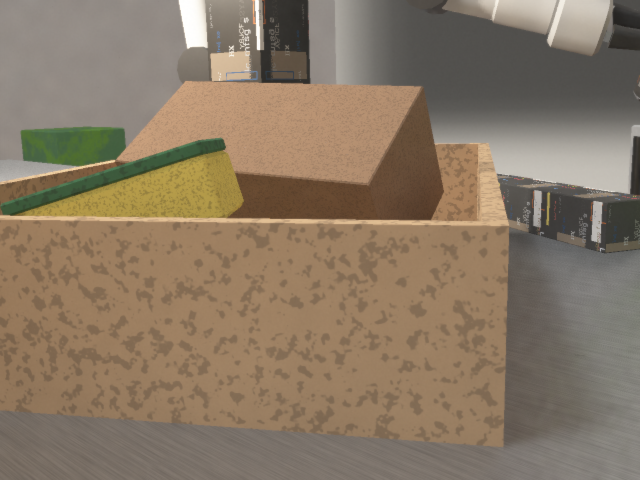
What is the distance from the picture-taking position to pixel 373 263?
240 mm

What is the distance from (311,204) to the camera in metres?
0.404

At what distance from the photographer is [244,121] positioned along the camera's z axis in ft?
1.467

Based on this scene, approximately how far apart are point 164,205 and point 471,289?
13.0 centimetres

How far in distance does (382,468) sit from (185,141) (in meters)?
0.275

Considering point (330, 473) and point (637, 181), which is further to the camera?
point (637, 181)

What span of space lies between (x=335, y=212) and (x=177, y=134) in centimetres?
12.4

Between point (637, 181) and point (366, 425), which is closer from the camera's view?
point (366, 425)

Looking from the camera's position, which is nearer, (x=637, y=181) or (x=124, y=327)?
(x=124, y=327)

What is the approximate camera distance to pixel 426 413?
0.809 ft

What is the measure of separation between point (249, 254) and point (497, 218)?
0.276 ft

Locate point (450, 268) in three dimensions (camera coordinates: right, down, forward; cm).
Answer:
(4.2, 0.9, 23.5)

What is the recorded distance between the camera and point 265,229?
245 mm

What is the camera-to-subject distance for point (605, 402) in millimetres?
276

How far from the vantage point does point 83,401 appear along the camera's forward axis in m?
0.273

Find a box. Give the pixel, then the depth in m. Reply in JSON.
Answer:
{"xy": [572, 213], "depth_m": 0.552}

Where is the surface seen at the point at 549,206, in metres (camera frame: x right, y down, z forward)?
(0.182, -0.027, 0.577)

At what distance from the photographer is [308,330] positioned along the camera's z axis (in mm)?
249
